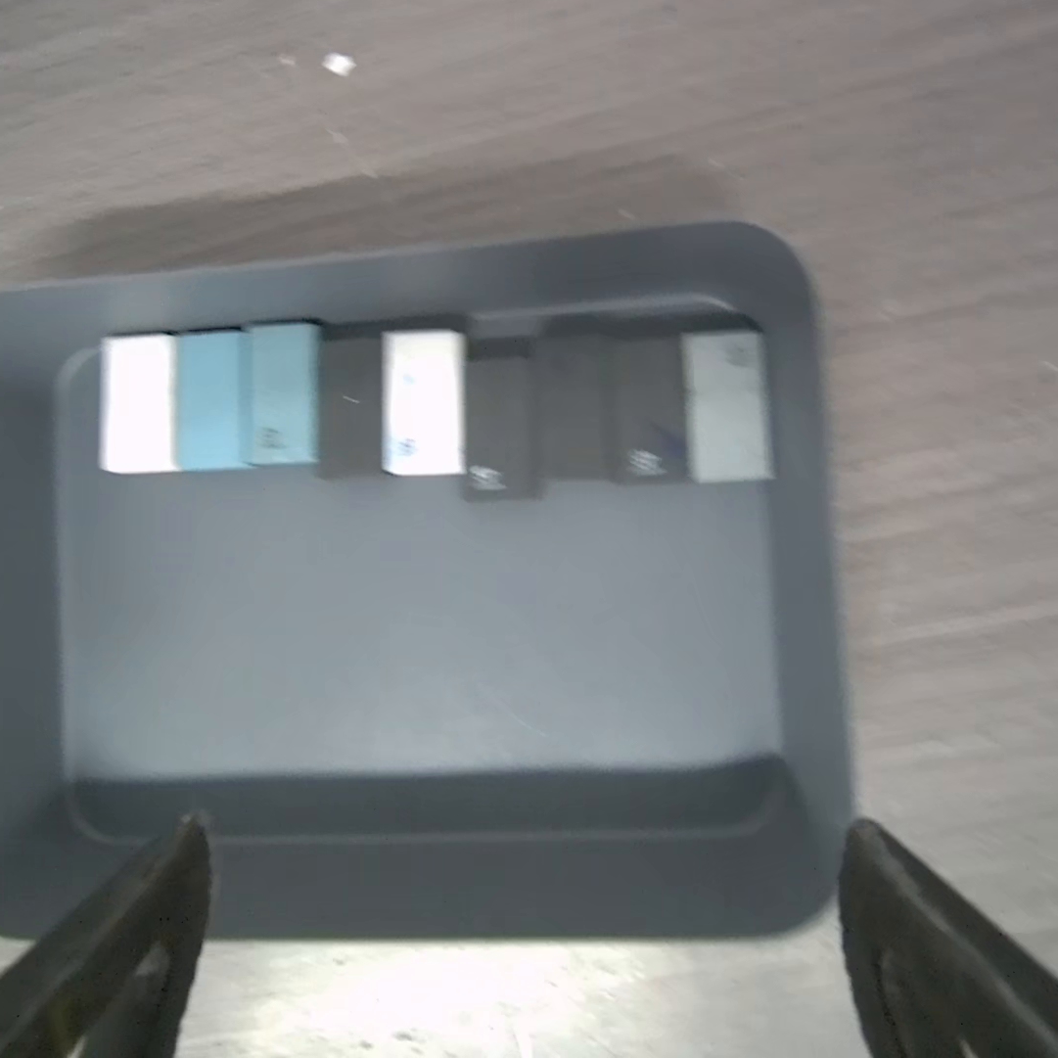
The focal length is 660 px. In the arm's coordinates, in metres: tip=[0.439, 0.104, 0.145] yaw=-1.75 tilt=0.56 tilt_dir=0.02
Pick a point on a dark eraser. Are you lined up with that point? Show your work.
Dark eraser: pixel (649, 362)
Going straight down, the gripper lands at: (588, 668)
Gap right in the picture ≈ 0.021 m
Gap up in the picture ≈ 0.094 m
Picture right, in the arm's axes = (cos(yaw), sin(yaw)) = (cos(-1.75), sin(-1.75)) = (-0.178, -0.984)
Picture up, in the arm's axes = (-sin(yaw), cos(yaw)) = (0.984, -0.178)
Move = gap right × picture right + gap up × picture up = 0.021 × (-0.178, -0.984) + 0.094 × (0.984, -0.178) = (0.089, -0.037) m
Target = tip + move = (0.439, 0.104) + (0.089, -0.037) = (0.528, 0.067) m
Length of the move = √(0.089² + (-0.037)²) = 0.096 m
Lined up (within 0.02 m)? 0.096 ≥ 0.02, so no
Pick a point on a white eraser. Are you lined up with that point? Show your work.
White eraser: pixel (140, 358)
Going straight down, the gripper lands at: (588, 668)
Gap right in the picture ≈ -0.156 m
Gap up in the picture ≈ 0.099 m
Picture right, in the arm's axes = (cos(yaw), sin(yaw)) = (cos(-1.75), sin(-1.75)) = (-0.178, -0.984)
Picture up, in the arm's axes = (-sin(yaw), cos(yaw)) = (0.984, -0.178)
Move = gap right × picture right + gap up × picture up = -0.156 × (-0.178, -0.984) + 0.099 × (0.984, -0.178) = (0.125, 0.136) m
Target = tip + move = (0.439, 0.104) + (0.125, 0.136) = (0.564, 0.240) m
Length of the move = √(0.125² + 0.136²) = 0.185 m
Lined up (within 0.02 m)? 0.185 ≥ 0.02, so no
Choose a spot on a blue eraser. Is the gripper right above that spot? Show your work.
Blue eraser: pixel (206, 350)
Going straight down, the gripper lands at: (588, 668)
Gap right in the picture ≈ -0.132 m
Gap up in the picture ≈ 0.101 m
Picture right, in the arm's axes = (cos(yaw), sin(yaw)) = (cos(-1.75), sin(-1.75)) = (-0.178, -0.984)
Picture up, in the arm's axes = (-sin(yaw), cos(yaw)) = (0.984, -0.178)
Move = gap right × picture right + gap up × picture up = -0.132 × (-0.178, -0.984) + 0.101 × (0.984, -0.178) = (0.123, 0.112) m
Target = tip + move = (0.439, 0.104) + (0.123, 0.112) = (0.562, 0.216) m
Length of the move = √(0.123² + 0.112²) = 0.166 m
Lined up (within 0.02 m)? 0.166 ≥ 0.02, so no
